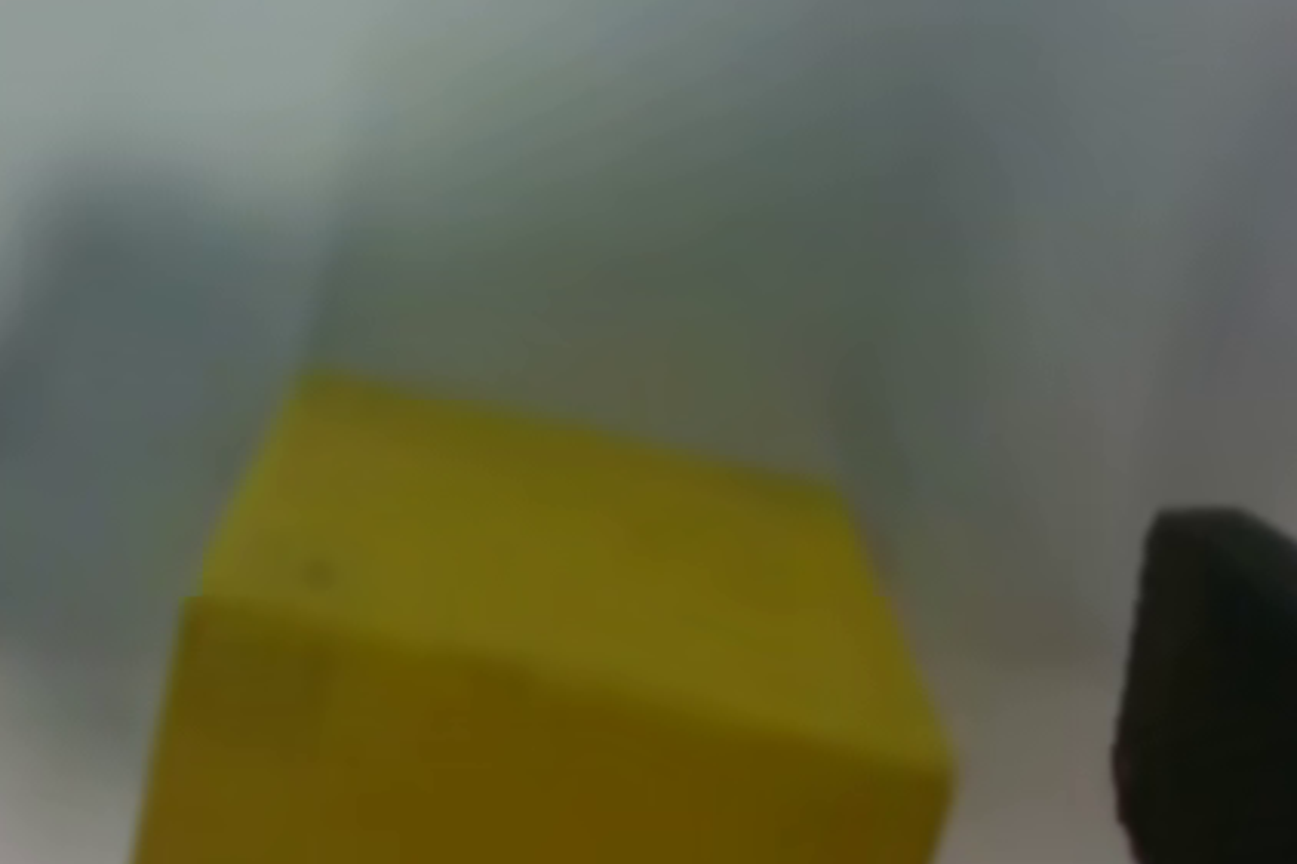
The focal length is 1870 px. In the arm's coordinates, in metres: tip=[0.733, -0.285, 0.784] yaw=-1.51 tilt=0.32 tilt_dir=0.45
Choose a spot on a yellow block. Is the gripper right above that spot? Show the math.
Yellow block: pixel (499, 653)
Where the gripper would land: (444, 622)
Gap right in the picture ≈ 0.004 m
Gap up in the picture ≈ 0.007 m
Picture right, in the arm's axes = (cos(yaw), sin(yaw)) = (cos(-1.51), sin(-1.51)) = (0.061, -0.998)
Picture up, in the arm's axes = (-sin(yaw), cos(yaw)) = (0.998, 0.061)
Move = gap right × picture right + gap up × picture up = 0.004 × (0.061, -0.998) + 0.007 × (0.998, 0.061) = (0.007, -0.004) m
Target = tip + move = (0.733, -0.285) + (0.007, -0.004) = (0.740, -0.289) m
Distance to move = √(0.007² + (-0.004)²) = 0.008 m
Lined up (within 0.02 m)? 0.008 < 0.02, so yes
